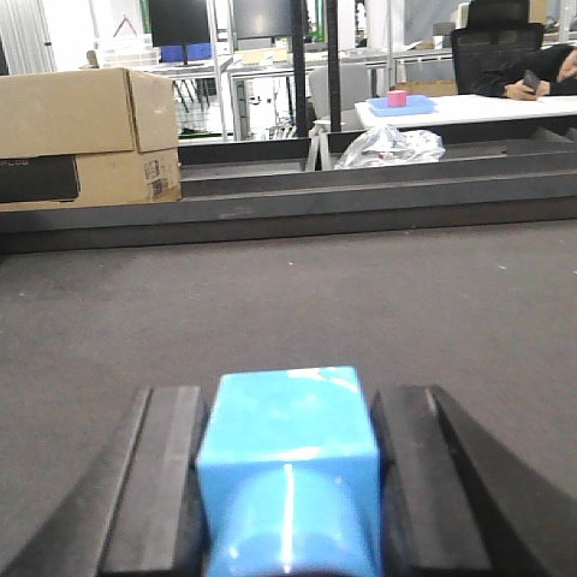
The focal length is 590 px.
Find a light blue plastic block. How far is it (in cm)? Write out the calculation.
Location: (287, 462)
Endpoints: (199, 474), (379, 471)
Apparent size = √((379 − 199)² + (474 − 471)²) = 180 px
Physical size ≈ 2.7 cm
Distance from the camera = focal length × physical size / apparent size = 590 × 2.7 / 180 = 8.8 cm
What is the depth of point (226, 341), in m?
0.697
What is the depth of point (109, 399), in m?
0.610
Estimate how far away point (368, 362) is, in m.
0.631
